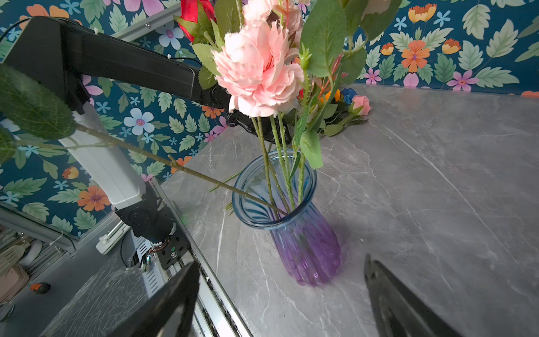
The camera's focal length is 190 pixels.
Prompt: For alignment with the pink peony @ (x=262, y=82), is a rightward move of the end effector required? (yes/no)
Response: No.

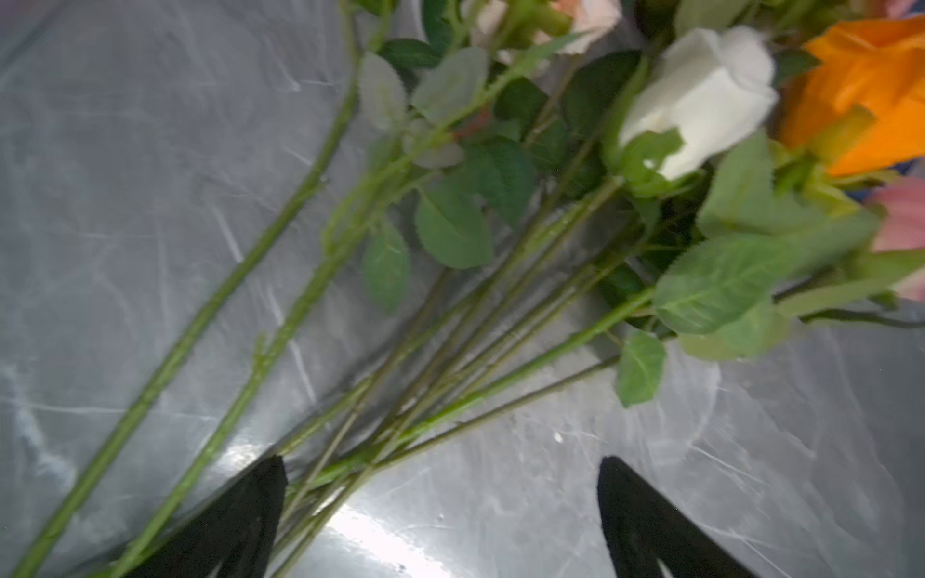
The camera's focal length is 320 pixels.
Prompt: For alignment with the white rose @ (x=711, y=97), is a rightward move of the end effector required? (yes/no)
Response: Yes.

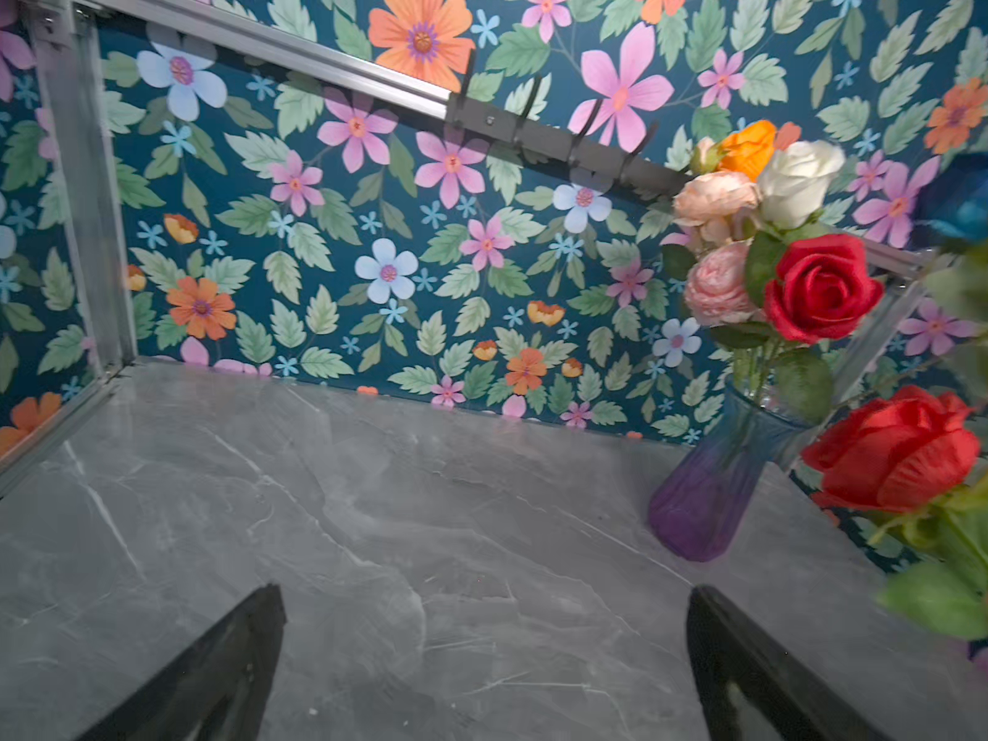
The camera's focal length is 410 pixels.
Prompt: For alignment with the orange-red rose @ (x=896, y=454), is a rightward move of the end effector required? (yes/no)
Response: Yes.

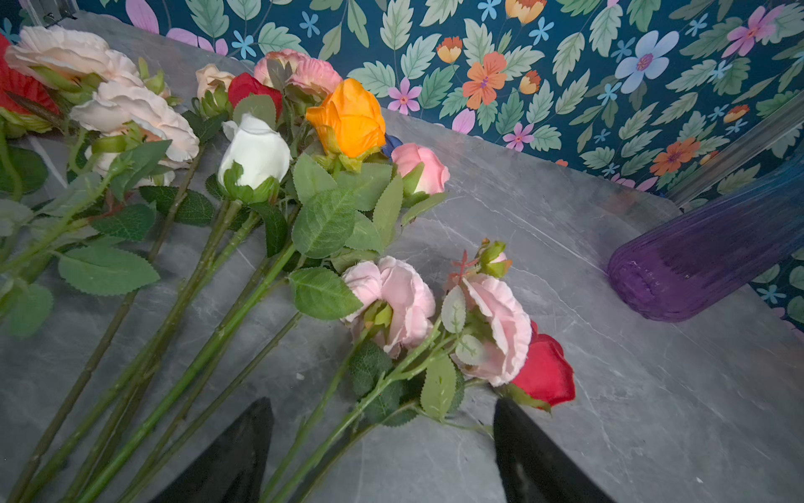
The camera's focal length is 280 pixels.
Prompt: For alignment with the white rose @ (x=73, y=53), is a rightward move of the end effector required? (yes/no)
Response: No.

